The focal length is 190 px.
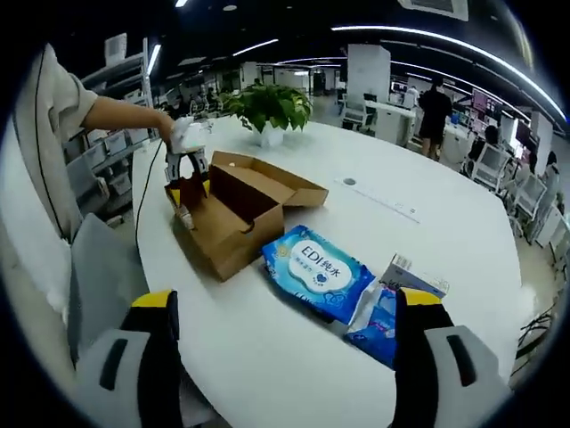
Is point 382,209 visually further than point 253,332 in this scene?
Yes

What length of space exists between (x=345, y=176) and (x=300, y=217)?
0.835 ft

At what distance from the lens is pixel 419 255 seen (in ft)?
1.050

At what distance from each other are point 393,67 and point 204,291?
682.2 cm

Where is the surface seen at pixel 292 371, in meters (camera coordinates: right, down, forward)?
(0.009, 0.219, 0.185)

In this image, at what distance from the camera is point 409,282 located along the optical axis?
0.234 m

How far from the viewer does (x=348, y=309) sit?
0.224 meters

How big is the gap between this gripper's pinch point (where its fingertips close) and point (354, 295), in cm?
15.9

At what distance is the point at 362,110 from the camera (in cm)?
274.1

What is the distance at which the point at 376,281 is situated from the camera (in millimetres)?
290

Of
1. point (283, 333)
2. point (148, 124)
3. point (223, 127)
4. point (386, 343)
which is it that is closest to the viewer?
point (386, 343)

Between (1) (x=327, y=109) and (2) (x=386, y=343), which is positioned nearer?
(2) (x=386, y=343)

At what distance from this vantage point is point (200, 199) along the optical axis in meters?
0.512

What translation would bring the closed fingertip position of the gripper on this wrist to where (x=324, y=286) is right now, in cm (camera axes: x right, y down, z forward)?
(4.6, 5.8, 13.1)

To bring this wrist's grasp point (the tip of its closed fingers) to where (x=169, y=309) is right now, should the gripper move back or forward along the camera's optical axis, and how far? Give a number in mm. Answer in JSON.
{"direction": "back", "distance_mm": 54}

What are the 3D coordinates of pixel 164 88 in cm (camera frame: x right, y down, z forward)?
(-400.3, -401.6, 422.3)

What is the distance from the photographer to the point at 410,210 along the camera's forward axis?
43.5 centimetres

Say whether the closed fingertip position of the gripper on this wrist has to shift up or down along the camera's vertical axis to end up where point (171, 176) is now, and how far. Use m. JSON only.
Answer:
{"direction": "up", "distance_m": 0.134}

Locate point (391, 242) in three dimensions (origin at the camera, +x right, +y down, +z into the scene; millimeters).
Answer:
(229, 70, 356)

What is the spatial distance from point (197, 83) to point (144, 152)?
562.0cm

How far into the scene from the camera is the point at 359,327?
8.07 inches

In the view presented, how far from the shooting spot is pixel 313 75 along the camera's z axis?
478.3 centimetres

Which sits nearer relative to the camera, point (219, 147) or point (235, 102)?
point (235, 102)

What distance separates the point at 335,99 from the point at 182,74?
5093 millimetres

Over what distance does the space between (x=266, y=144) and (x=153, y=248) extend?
0.645 meters

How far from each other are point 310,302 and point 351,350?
0.101m

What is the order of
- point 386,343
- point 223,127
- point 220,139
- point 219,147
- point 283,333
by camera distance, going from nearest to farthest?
point 386,343 < point 283,333 < point 219,147 < point 220,139 < point 223,127
